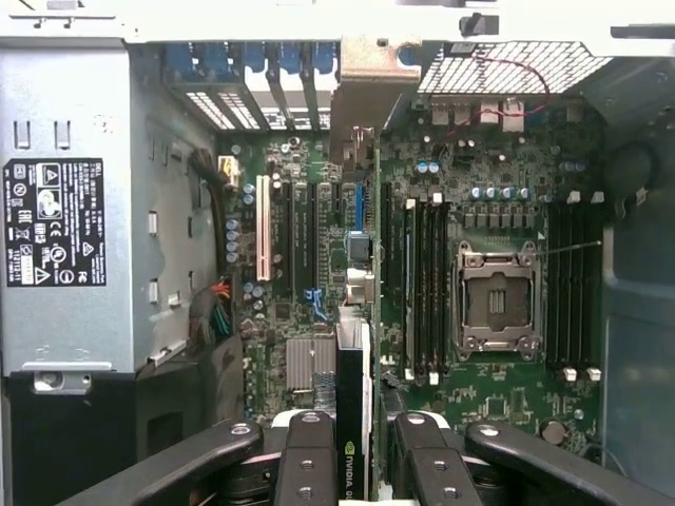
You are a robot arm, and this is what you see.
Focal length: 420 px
1. depth from camera for the empty processor socket at (x=497, y=300)
I'd say 35 centimeters.
2. depth from camera for the point at (x=560, y=129)
I'd say 35 centimeters.
3. depth from camera for the gpu at (x=353, y=395)
I'd say 12 centimeters.
4. depth from camera for the point at (x=516, y=203)
I'd say 35 centimeters.
